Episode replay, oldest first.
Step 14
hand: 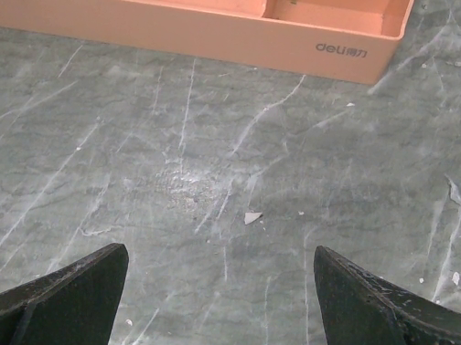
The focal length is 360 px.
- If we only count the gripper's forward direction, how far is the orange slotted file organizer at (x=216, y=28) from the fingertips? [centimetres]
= 15.3
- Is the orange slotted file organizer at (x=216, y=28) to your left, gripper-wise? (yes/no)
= Yes.
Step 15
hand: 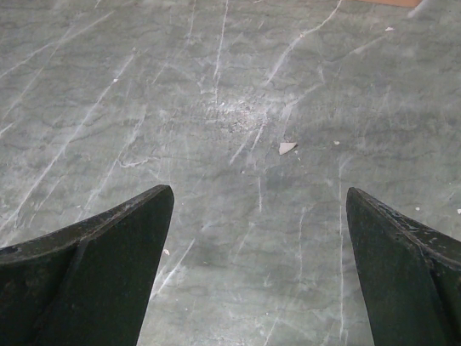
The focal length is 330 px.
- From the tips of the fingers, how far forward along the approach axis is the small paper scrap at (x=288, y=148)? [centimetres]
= 5.2
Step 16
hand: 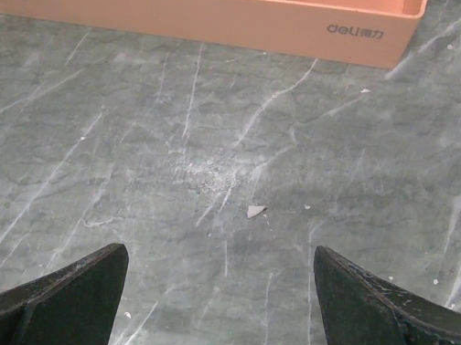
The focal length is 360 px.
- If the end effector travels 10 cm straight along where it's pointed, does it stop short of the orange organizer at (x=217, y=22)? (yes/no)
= Yes.
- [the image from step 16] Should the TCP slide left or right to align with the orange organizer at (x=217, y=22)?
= left
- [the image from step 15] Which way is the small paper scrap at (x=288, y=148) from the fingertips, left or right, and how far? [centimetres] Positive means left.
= -0.9
